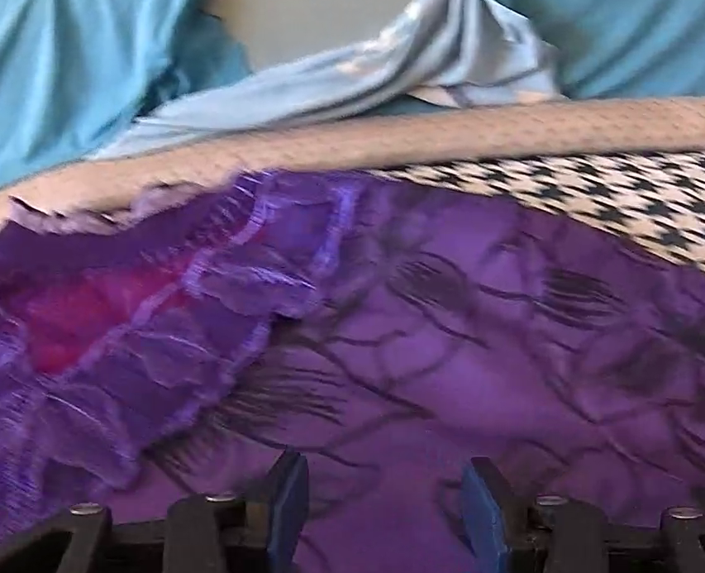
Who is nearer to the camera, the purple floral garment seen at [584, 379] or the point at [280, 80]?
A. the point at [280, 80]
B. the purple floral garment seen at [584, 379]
B
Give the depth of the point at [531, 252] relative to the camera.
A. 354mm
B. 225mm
B
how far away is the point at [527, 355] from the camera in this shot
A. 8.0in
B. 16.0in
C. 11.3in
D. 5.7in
A
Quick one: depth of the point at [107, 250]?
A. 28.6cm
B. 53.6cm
A
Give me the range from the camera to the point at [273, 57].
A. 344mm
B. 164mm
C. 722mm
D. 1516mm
A
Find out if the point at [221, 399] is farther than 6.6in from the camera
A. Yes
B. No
A
